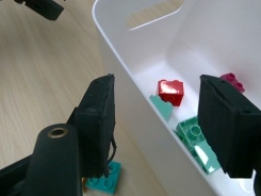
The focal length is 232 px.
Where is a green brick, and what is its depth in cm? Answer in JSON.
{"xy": [199, 146], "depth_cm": 26.0}
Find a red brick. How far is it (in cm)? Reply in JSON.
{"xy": [171, 93], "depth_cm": 28.8}
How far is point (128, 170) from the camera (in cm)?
26.9
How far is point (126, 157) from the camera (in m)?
0.277
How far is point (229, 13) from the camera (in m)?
0.287
